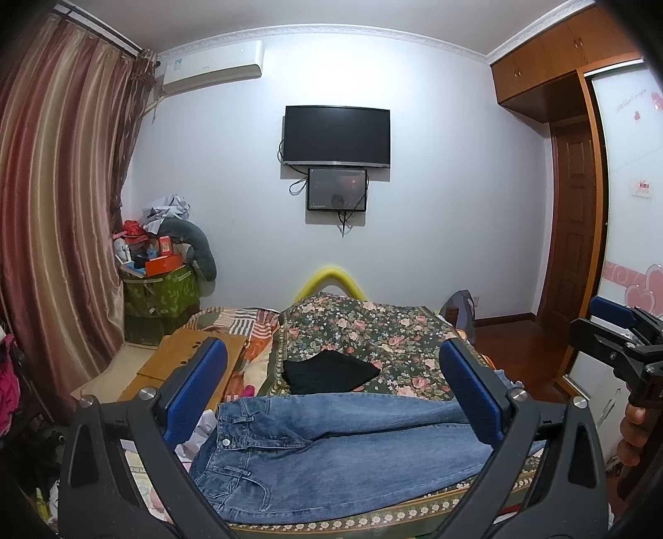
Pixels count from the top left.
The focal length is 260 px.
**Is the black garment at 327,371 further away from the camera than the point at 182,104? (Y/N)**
N

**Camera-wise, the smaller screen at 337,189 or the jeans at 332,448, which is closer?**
the jeans

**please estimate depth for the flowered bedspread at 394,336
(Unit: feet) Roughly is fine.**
3 ft

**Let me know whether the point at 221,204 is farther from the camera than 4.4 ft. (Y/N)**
Y

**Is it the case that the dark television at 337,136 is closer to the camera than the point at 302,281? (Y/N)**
Y

